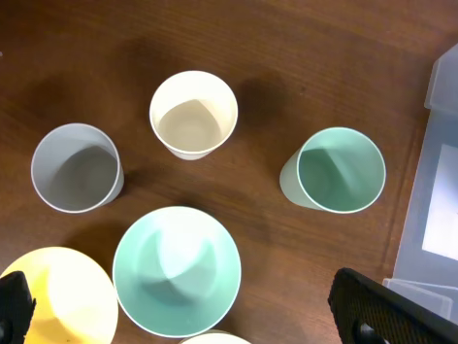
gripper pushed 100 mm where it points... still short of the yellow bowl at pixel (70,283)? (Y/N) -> Y.
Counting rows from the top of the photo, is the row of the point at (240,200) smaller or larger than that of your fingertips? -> Smaller.
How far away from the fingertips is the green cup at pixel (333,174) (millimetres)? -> 300 mm.
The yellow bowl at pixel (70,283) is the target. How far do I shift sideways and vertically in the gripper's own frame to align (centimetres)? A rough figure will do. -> 12 cm to the left; 18 cm down.
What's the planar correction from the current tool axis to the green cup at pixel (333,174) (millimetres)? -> 163 mm to the right; 78 mm down.
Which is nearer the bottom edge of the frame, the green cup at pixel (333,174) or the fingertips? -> The fingertips.
